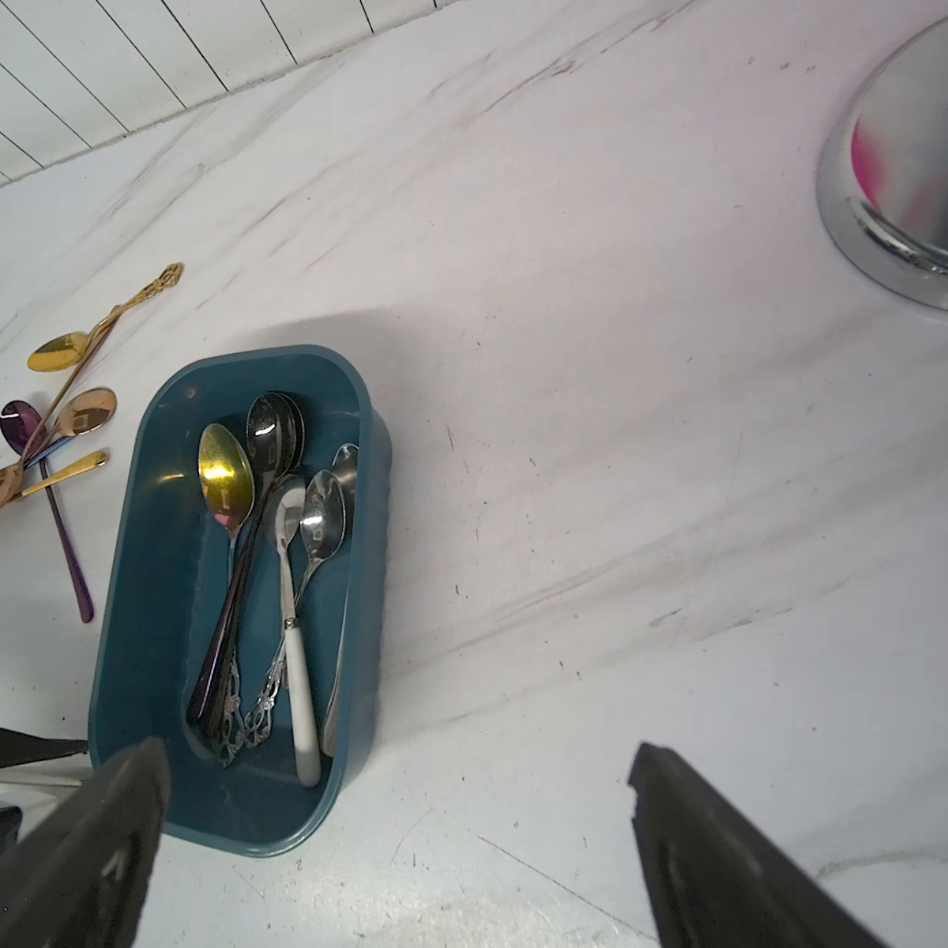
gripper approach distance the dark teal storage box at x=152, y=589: 20.8 cm
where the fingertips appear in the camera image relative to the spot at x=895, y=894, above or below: Above
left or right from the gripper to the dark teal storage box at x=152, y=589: Left
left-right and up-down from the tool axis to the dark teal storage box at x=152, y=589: 15.6 cm left and 12.5 cm down
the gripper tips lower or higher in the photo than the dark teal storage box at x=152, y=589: Lower
